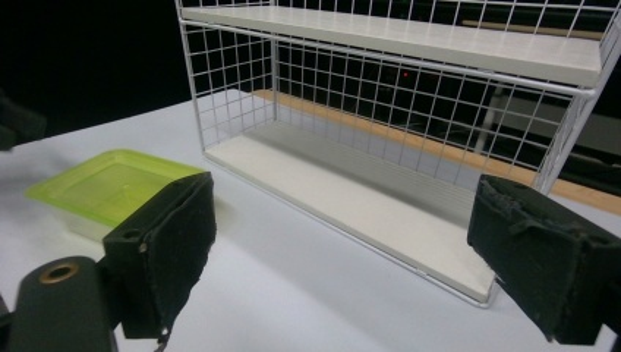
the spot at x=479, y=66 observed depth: 0.214m
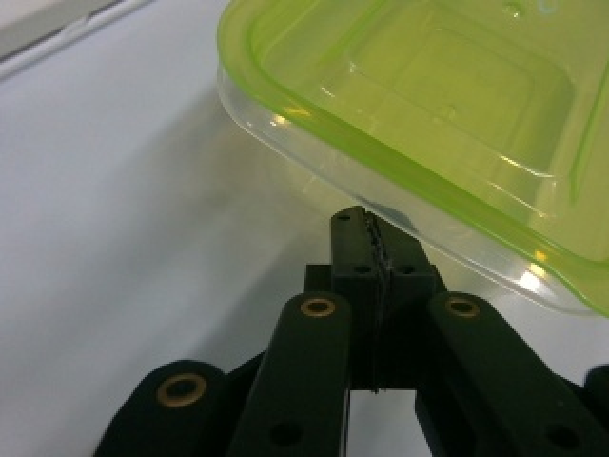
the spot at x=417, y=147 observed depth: 0.151m
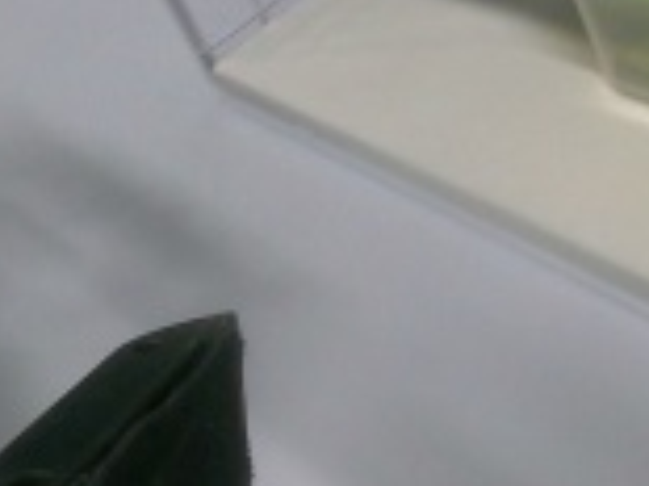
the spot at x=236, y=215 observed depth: 0.308m
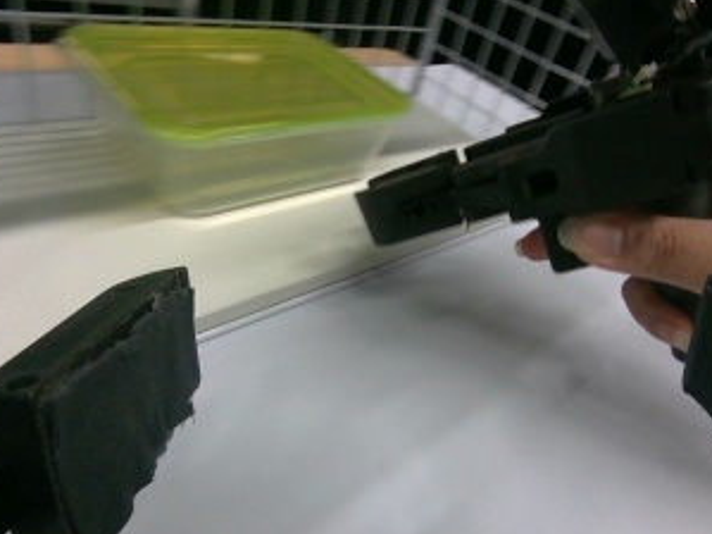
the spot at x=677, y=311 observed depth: 0.186m
